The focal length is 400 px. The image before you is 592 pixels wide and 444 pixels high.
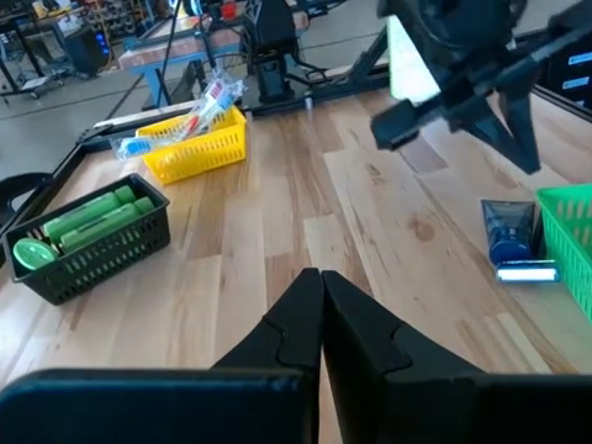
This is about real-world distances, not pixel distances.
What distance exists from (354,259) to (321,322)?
0.951ft

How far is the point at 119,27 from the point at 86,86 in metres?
0.881

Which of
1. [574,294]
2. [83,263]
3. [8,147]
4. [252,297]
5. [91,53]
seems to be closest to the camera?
[574,294]

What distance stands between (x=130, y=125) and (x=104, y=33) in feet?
16.668

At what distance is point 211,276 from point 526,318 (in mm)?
262

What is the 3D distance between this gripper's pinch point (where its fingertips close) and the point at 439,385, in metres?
0.068

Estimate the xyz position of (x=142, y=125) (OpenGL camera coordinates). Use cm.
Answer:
(-29.1, 18.4, -74.9)

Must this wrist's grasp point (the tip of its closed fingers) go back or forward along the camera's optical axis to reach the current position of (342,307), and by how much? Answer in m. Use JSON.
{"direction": "back", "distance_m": 0.029}

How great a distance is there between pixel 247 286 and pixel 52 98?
5820 millimetres

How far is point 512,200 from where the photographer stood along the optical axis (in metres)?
0.392

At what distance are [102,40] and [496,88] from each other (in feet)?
18.983

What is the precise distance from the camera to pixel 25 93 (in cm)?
503.0

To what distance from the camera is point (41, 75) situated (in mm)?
5011

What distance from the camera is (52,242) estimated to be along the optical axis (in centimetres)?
40.8

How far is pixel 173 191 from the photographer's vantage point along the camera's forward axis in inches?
21.21

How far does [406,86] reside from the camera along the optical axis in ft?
2.056

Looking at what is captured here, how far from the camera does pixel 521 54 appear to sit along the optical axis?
314mm

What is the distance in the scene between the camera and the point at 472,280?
319 mm

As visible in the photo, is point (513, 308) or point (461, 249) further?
point (461, 249)

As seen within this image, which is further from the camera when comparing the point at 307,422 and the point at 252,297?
the point at 252,297

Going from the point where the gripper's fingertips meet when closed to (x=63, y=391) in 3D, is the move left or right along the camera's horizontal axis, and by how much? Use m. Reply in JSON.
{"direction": "left", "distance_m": 0.027}

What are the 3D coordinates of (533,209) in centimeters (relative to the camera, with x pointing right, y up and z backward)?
(21.3, 1.2, -36.2)

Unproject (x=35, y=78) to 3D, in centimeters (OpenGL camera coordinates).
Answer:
(-339.5, 187.1, -506.6)

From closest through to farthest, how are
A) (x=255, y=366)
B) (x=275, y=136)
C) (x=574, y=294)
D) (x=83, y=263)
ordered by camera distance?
(x=255, y=366), (x=574, y=294), (x=83, y=263), (x=275, y=136)

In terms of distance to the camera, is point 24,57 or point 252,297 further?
point 24,57

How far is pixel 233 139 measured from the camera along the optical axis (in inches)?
21.61

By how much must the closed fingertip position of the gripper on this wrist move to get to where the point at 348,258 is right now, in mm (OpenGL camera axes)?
(41, -13, -258)
